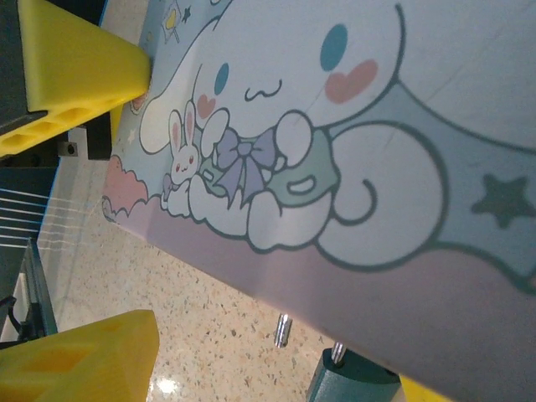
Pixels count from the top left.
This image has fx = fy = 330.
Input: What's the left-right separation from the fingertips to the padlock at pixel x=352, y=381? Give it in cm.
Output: Right 2.3 centimeters.
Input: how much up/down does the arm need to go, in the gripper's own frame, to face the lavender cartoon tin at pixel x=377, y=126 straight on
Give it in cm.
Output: Up 6.2 centimeters.
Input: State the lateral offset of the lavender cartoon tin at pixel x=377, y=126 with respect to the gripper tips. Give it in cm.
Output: Right 1.3 centimeters.
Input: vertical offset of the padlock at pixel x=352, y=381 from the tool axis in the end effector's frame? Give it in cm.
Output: Down 1.8 centimeters.
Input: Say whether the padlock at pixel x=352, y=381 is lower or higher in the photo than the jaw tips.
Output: Lower.
